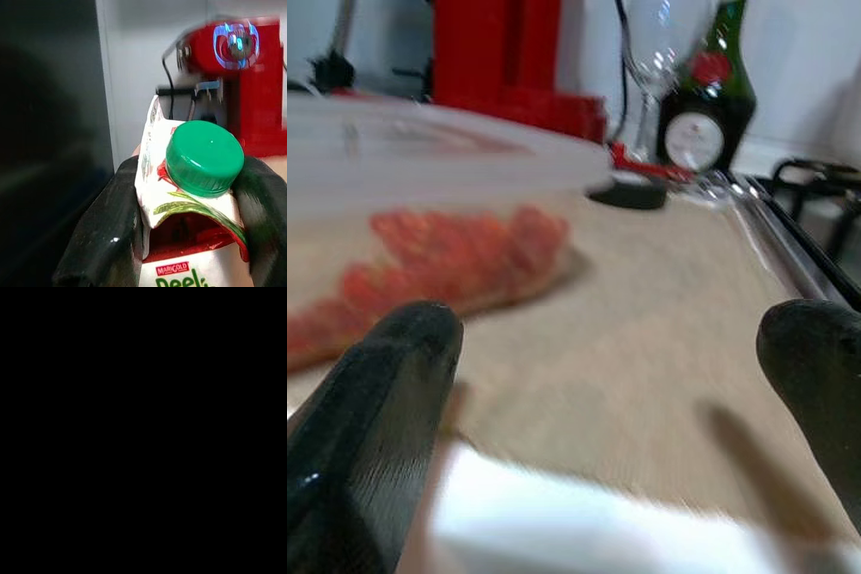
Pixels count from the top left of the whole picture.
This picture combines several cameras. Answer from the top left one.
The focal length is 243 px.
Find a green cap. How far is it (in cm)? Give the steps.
Pixel: (204, 158)
Opposite edges: (170, 139), (236, 177)
Size in the image = √((236 - 170)² + (177 - 139)²) = 76 px
Physical size ≈ 2.4 cm
Depth = focal length × physical size / size in the image = 243 × 2.4 / 76 = 7.7 cm
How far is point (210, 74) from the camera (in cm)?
51.3
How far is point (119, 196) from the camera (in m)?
0.065
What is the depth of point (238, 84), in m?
0.510
